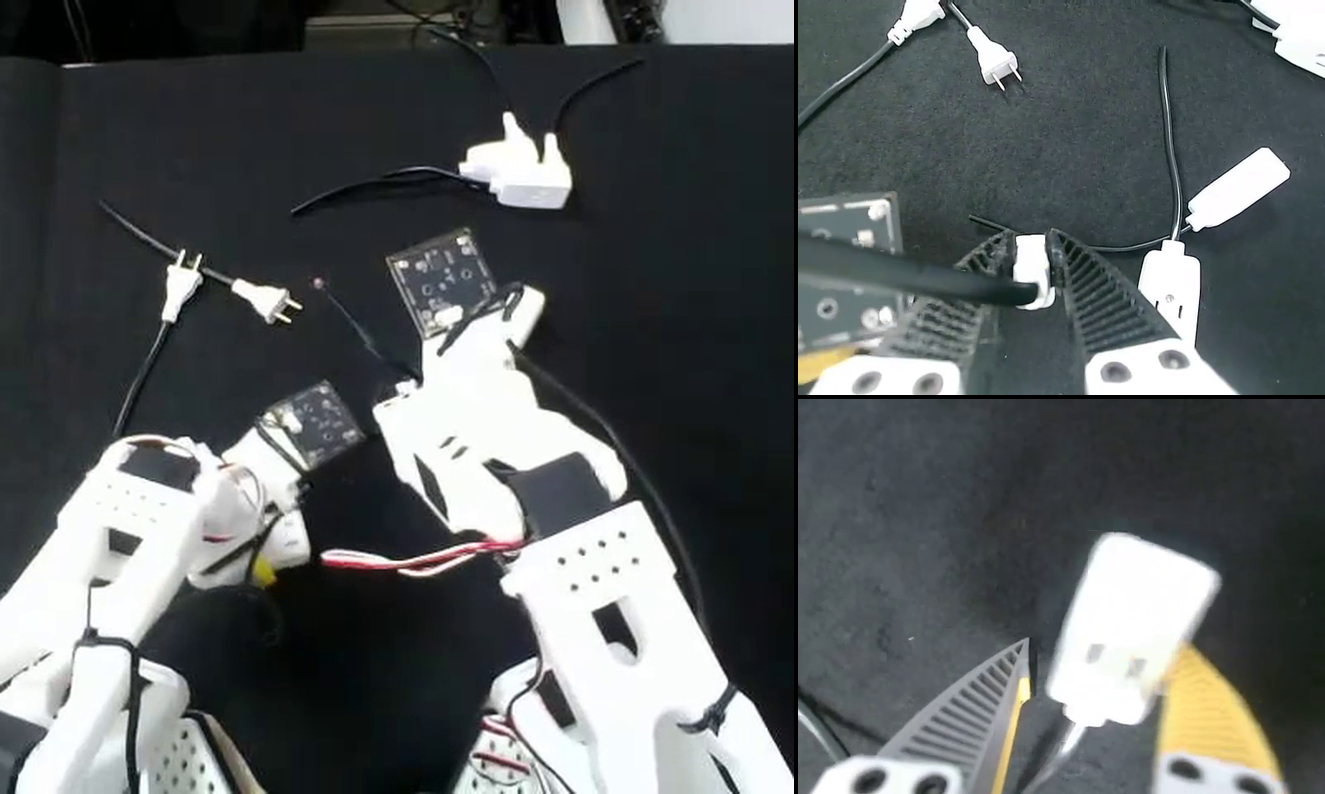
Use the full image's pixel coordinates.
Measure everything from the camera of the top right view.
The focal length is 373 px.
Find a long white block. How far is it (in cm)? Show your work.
Location: (1238, 188)
Opposite edges: (1222, 174), (1246, 208)
Span in pixels = √((1246 − 1222)² + (208 − 174)²) = 42 px
Actual span ≈ 2.1 cm
Depth = focal length × actual span / span in pixels = 373 × 2.1 / 42 = 18.7 cm
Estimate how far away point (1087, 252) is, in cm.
11.7
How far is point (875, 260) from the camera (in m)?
0.070
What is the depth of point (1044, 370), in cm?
20.3
